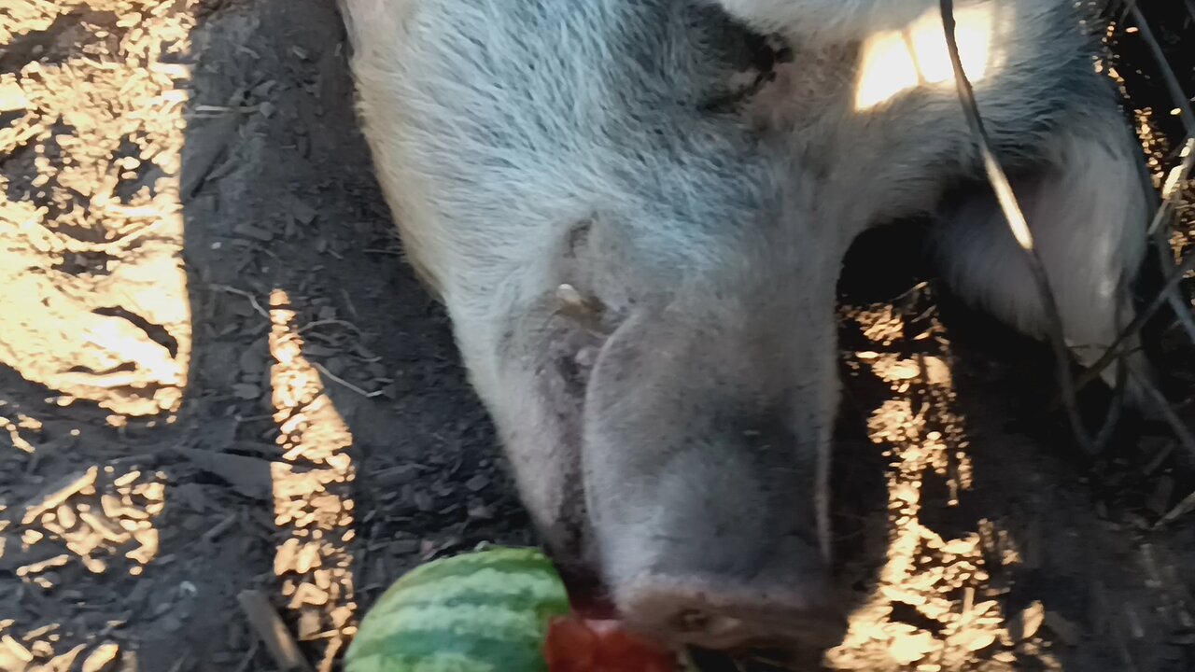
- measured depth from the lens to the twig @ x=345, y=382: 110.4 centimeters.
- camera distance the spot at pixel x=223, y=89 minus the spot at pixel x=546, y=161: 20.8 centimeters.
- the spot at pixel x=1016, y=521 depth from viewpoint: 110.7 centimeters.
